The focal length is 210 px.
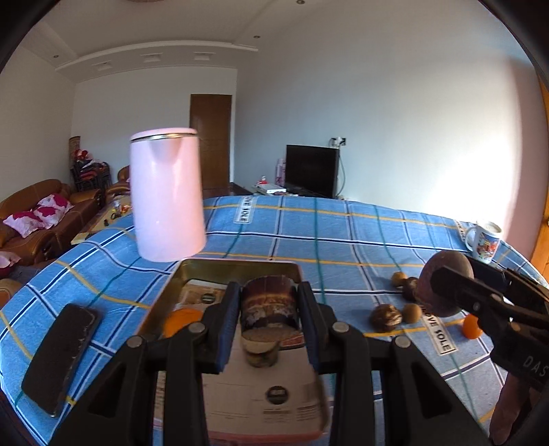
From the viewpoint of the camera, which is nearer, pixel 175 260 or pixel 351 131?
pixel 175 260

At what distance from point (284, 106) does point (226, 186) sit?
8.117 ft

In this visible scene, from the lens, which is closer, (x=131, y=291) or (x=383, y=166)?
(x=131, y=291)

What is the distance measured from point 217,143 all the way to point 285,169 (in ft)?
8.170

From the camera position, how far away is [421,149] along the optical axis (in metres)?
1.027

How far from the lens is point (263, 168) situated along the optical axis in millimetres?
3117

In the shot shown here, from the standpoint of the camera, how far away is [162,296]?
0.626ft

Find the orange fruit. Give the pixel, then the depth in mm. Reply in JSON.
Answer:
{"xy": [182, 317], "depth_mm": 171}

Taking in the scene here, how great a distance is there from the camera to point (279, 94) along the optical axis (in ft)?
7.698

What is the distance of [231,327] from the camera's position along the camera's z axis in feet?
0.299

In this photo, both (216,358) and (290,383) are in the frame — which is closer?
(216,358)

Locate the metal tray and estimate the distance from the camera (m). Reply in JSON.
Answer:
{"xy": [240, 266], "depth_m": 0.256}

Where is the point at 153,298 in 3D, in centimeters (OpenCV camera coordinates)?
(-14.8, 8.2, 23.2)

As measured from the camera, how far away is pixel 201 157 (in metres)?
3.975

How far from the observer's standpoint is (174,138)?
0.859ft

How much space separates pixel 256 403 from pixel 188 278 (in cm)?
18.3

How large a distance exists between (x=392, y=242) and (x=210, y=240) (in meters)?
0.388

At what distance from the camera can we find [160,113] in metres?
3.164

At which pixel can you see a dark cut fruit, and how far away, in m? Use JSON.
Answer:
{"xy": [268, 305], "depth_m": 0.104}

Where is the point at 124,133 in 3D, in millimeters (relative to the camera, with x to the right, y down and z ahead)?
(-2746, -1935, 2952)
